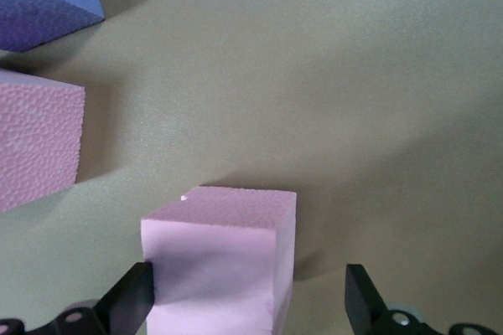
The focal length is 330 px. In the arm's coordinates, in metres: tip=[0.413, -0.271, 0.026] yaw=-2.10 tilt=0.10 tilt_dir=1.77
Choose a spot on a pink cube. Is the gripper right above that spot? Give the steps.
Pink cube: pixel (217, 279)
Where the gripper would land: (250, 280)
Gap right in the picture ≈ -0.010 m
Gap up in the picture ≈ 0.015 m
Picture right, in the arm's axes = (cos(yaw), sin(yaw)) = (cos(-2.10), sin(-2.10)) = (-0.505, -0.863)
Picture up, in the arm's axes = (-sin(yaw), cos(yaw)) = (0.863, -0.505)
Move = gap right × picture right + gap up × picture up = -0.010 × (-0.505, -0.863) + 0.015 × (0.863, -0.505) = (0.018, 0.001) m
New position = tip + move = (0.413, -0.271) + (0.018, 0.001) = (0.431, -0.270) m
Length of the move = √(0.018² + 0.001²) = 0.018 m
Lined up (within 0.02 m)? 0.018 < 0.02, so yes
